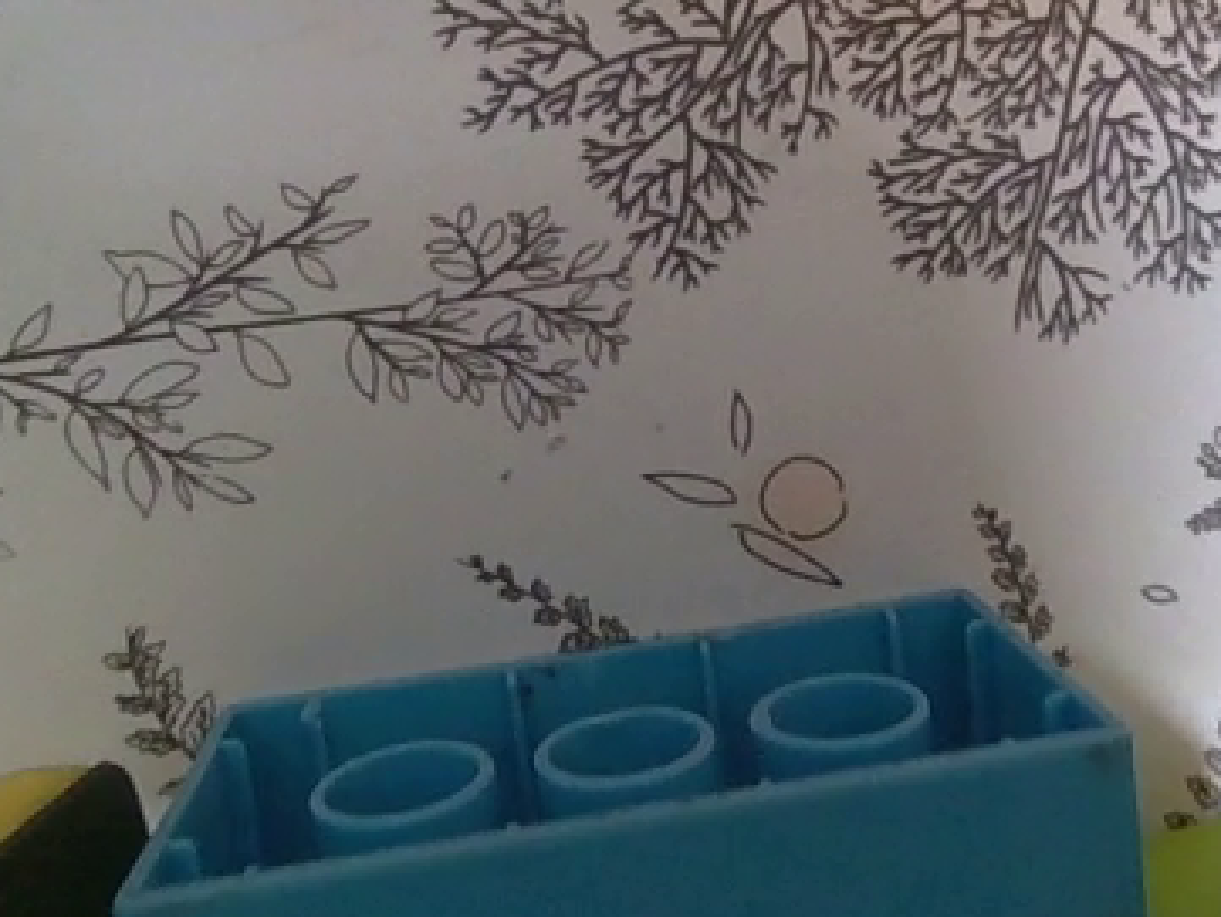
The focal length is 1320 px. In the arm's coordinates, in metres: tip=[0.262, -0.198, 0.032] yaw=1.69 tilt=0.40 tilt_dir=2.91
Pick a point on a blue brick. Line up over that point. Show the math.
Blue brick: pixel (640, 884)
Going straight down, the gripper lands at: (692, 822)
Error right in the picture ≈ -0.006 m
Error up in the picture ≈ 0.004 m
Picture right, in the arm's axes = (cos(yaw), sin(yaw)) = (cos(1.69), sin(1.69)) = (-0.119, 0.993)
Picture up, in the arm's axes = (-sin(yaw), cos(yaw)) = (-0.993, -0.119)
Move = error right × picture right + error up × picture up = -0.006 × (-0.119, 0.993) + 0.004 × (-0.993, -0.119) = (-0.003, -0.006) m
New position = tip + move = (0.262, -0.198) + (-0.003, -0.006) = (0.259, -0.204) m
Length of the move = √((-0.003)² + (-0.006)²) = 0.007 m
Lined up before the move (within 0.02 m)? 0.007 < 0.02, so yes
